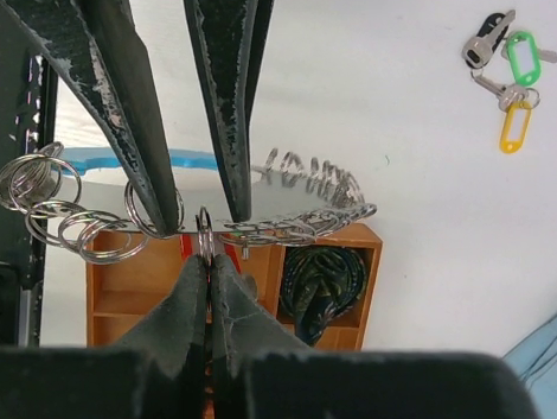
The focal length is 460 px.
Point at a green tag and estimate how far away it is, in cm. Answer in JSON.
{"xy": [520, 44], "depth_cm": 40.2}
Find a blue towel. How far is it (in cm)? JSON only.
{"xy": [555, 359], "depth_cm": 48.0}
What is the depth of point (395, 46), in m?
0.402
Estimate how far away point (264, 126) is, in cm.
42.0
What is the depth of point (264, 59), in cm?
40.1
